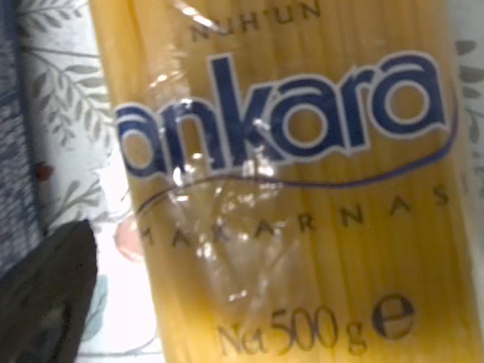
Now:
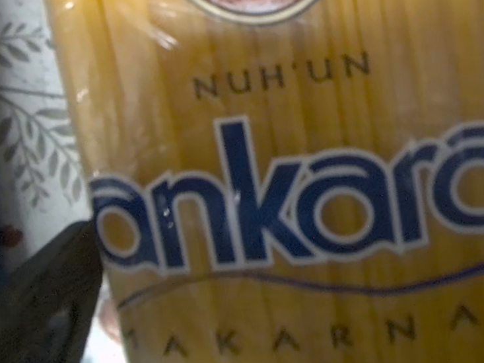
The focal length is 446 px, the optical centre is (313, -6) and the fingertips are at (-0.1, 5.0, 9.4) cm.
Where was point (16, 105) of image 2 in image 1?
[50, 62]
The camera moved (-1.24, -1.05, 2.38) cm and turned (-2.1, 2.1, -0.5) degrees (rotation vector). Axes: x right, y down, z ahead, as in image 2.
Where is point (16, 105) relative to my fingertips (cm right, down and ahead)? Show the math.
Match in image 1: (50, 62)
Lens distortion: small
Corrected for the turn = (50, 62) rotated by (2.1, -2.1, 0.5) degrees = (28, 44)
Parallax in y = 44 − 105 = -61 px
Pixels from centre = 44 − (-6) = 50 px
Depth = (focal length × move down − pixels from centre × move ahead) / parallax = (446 × (-1.05) − 50 × 2.38) / (-61) = (-468.3 − 119) / (-61) = -587.3 / (-61) = 9.6 cm
Right of the camera ≈ -6.4 cm
Down from the camera ≈ 2.2 cm
Offset = (right, down, depth) − fingertips = (-6.4, 2.2, 9.6) − (-0.1, 5.0, 9.4) = (-6.3, -2.8, 0.2) cm
Between the fingers? no
